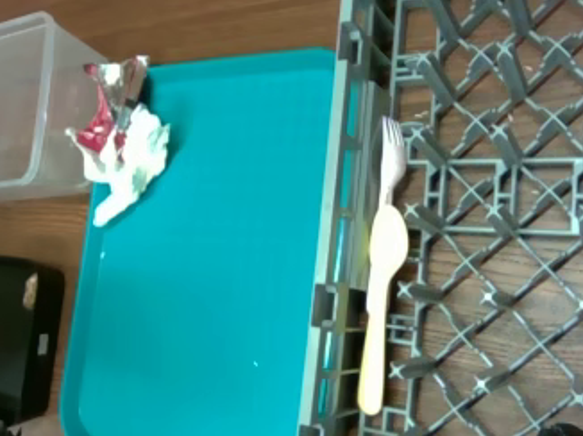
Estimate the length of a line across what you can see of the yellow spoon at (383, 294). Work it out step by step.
Real size ≈ 15.5 cm
Edges: (373, 414), (392, 206)
Size in pixels = √((392 - 373)² + (414 - 206)²) = 209 px
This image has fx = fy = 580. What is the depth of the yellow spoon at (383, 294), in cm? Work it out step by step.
Distance = focal length × real size / size in pixels = 580 × 15.5 / 209 = 43.0 cm
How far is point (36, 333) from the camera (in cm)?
63.3
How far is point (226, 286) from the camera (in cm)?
55.0
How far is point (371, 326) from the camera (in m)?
0.433
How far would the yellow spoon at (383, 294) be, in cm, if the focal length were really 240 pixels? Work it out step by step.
Distance = focal length × real size / size in pixels = 240 × 15.5 / 209 = 17.8 cm
